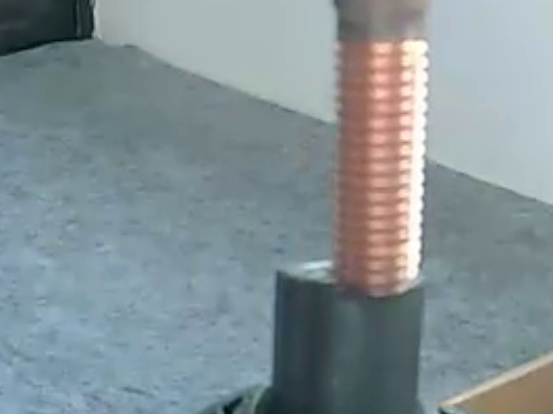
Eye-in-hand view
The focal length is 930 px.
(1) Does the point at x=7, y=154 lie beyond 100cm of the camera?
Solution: No.
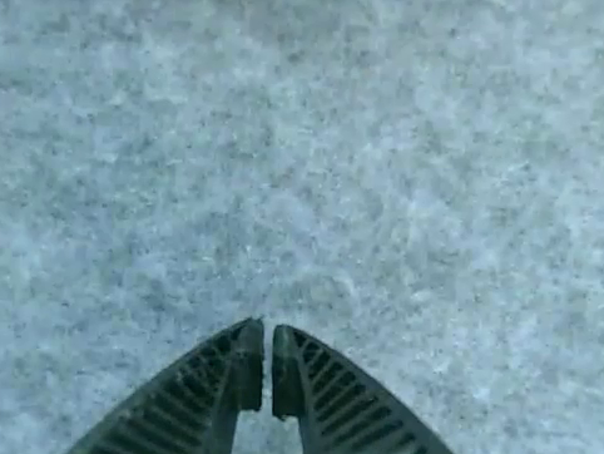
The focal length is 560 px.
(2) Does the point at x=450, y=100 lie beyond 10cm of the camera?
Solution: Yes.
